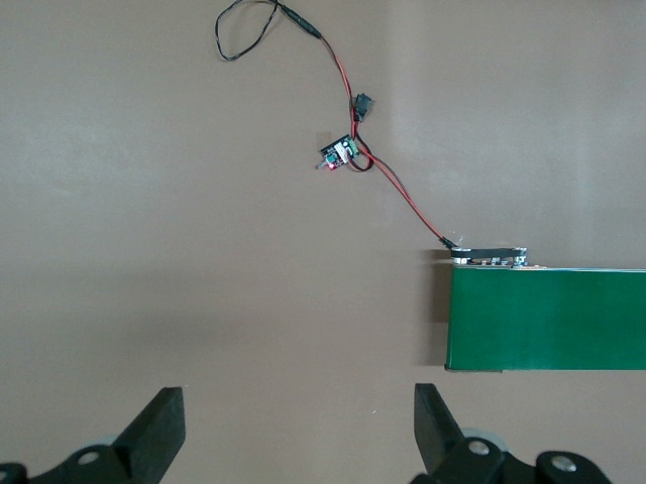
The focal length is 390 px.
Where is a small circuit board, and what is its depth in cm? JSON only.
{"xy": [337, 153], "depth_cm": 58.0}
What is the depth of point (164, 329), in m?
0.608
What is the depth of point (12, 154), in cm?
56.9
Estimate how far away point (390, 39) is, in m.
0.575
